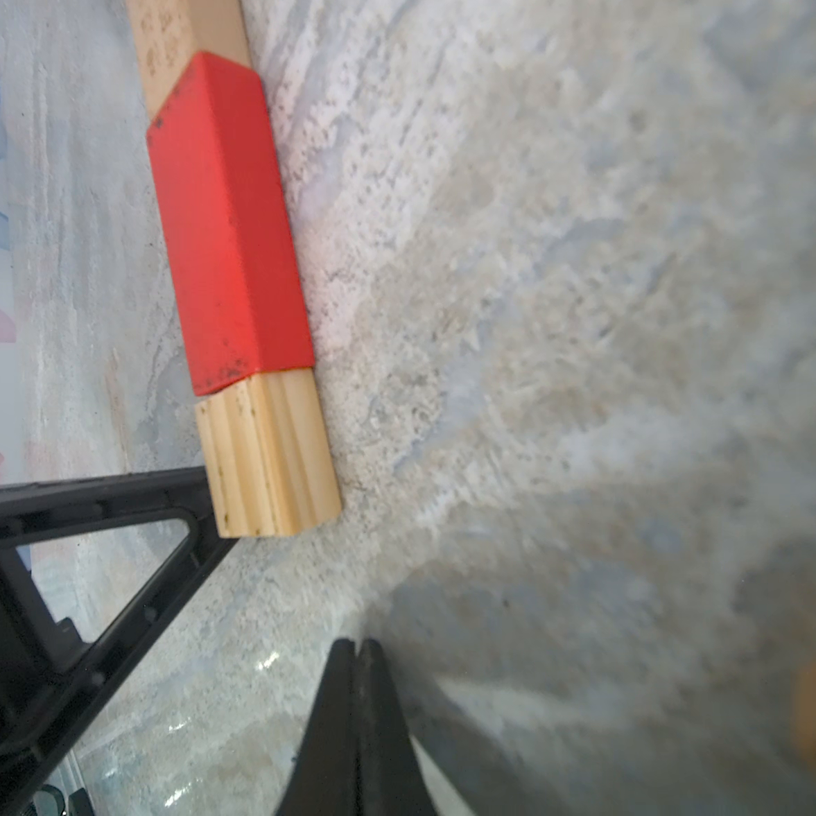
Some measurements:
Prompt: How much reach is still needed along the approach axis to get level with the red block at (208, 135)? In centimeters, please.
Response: 4.3 cm

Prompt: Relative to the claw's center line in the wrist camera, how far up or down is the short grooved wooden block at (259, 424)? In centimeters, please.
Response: Up by 4.2 cm

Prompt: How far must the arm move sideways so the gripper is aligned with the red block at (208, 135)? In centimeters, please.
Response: Left by 3.1 cm

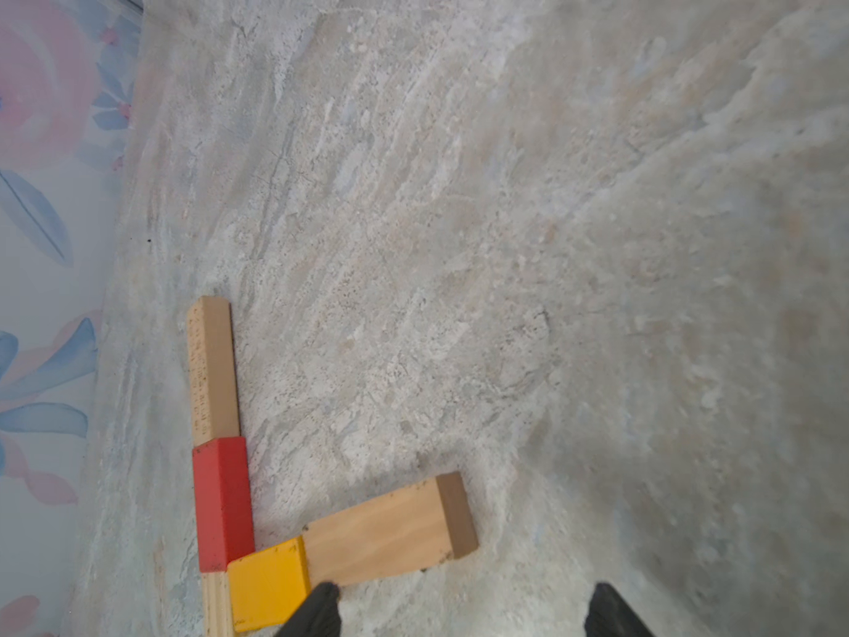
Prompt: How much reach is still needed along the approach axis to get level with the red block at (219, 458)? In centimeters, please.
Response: 10.5 cm

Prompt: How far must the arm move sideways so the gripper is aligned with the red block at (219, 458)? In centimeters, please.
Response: Left by 12.6 cm

